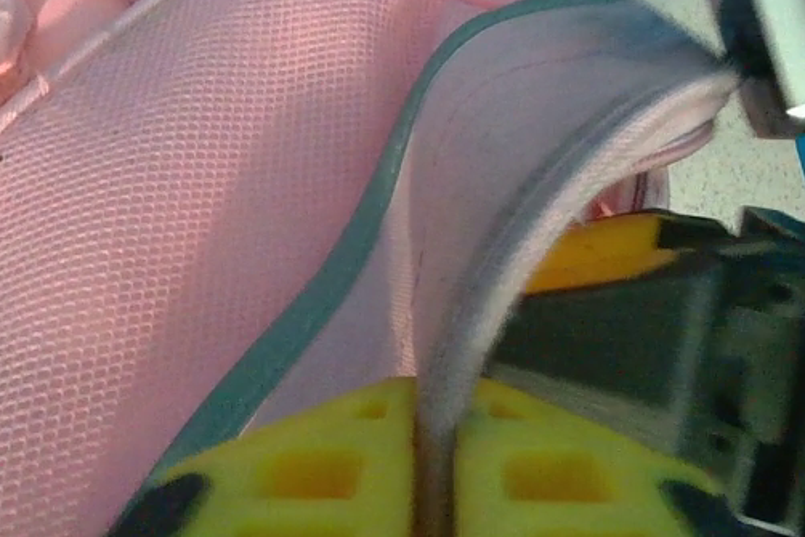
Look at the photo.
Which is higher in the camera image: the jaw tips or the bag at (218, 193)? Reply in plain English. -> In the camera image, the bag at (218, 193) appears higher than the jaw tips.
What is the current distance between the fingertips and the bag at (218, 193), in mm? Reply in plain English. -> From the end effector fingertips to the bag at (218, 193) it is 80 mm.
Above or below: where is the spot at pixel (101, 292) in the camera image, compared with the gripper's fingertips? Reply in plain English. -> The spot at pixel (101, 292) appears above the gripper's fingertips in the camera image.
